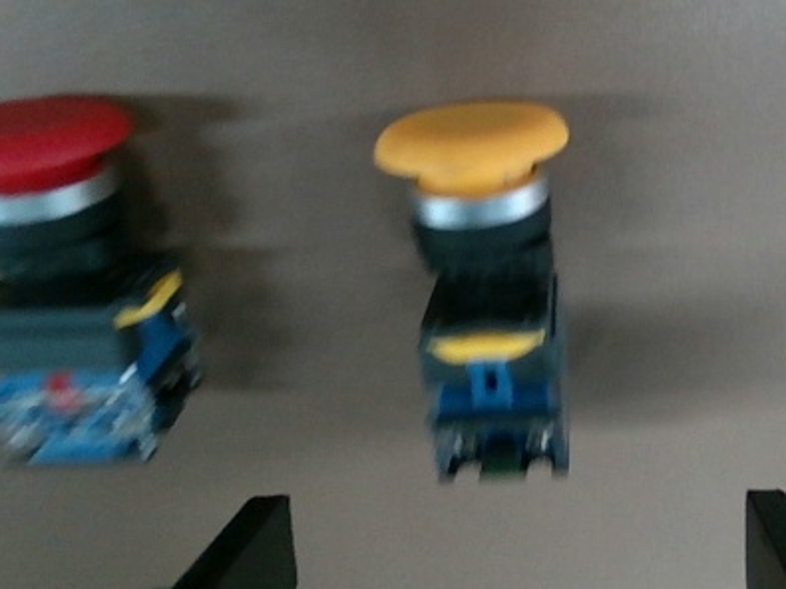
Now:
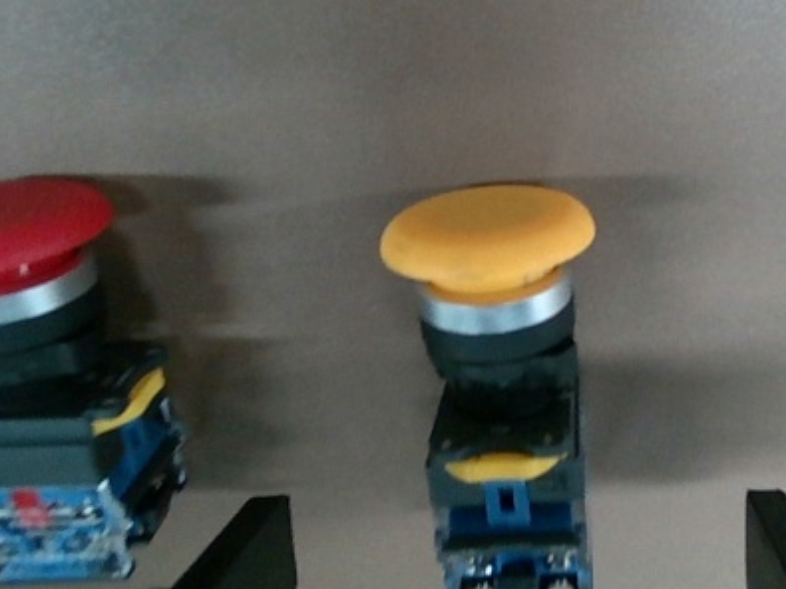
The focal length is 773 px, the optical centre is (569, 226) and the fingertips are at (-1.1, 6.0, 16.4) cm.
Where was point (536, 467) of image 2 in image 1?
[516, 346]
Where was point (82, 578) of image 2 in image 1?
[108, 462]
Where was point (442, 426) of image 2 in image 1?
[432, 313]
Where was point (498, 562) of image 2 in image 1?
[483, 437]
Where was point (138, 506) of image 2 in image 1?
[158, 395]
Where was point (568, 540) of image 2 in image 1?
[545, 415]
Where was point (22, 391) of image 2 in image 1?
[54, 283]
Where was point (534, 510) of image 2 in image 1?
[515, 392]
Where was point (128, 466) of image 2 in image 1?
[148, 359]
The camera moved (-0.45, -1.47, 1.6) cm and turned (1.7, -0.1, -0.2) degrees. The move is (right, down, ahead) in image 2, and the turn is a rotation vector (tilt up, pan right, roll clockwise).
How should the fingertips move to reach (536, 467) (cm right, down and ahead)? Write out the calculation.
Same point in image 1: (516, 346)
Lens distortion: small
With the camera's turn undone = (516, 346) rotated by (-1.7, 0.1, 0.2) degrees = (517, 369)
Shift in y = 369 - 467 = -98 px
Pixels from centre = 369 - 226 = 143 px
Depth = (focal length · move down - pixels from centre · move ahead) / shift = (773 · (-1.47) - 143 · 1.6) / (-98) = (-1136.31 - 228.8) / (-98) = -1365.11 / (-98) = 13.9 cm
Right of the camera = (x - centre x) · depth / focal length = (536 - 569) · 13.9 / 773 = -0.6 cm
Down from the camera = (y - centre y) · depth / focal length = (467 - 226) · 13.9 / 773 = 4.3 cm
Offset = (right, down, depth) - fingertips = (-0.6, 4.3, 13.9) - (-1.1, 6.0, 16.4) = (0.5, -1.7, -2.5) cm
Between the fingers? no
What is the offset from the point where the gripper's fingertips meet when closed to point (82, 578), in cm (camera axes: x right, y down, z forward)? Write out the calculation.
Same point in image 1: (108, 462)
Lens distortion: small
With the camera's turn undone = (108, 462) rotated by (-1.7, 0.1, 0.2) degrees = (105, 485)
Shift in y = 485 - 578 = -93 px
Pixels from centre = 485 - 226 = 259 px
Depth = (focal length · move down - pixels from centre · move ahead) / shift = (773 · (-1.47) - 259 · 1.6) / (-93) = (-1136.31 - 414.4) / (-93) = -1550.71 / (-93) = 16.7 cm
Right of the camera ≈ -10.7 cm
Down from the camera ≈ 7.7 cm
Offset = (right, down, depth) - fingertips = (-10.7, 7.7, 16.7) - (-1.1, 6.0, 16.4) = (-9.6, 1.7, 0.3) cm
Between the fingers? no
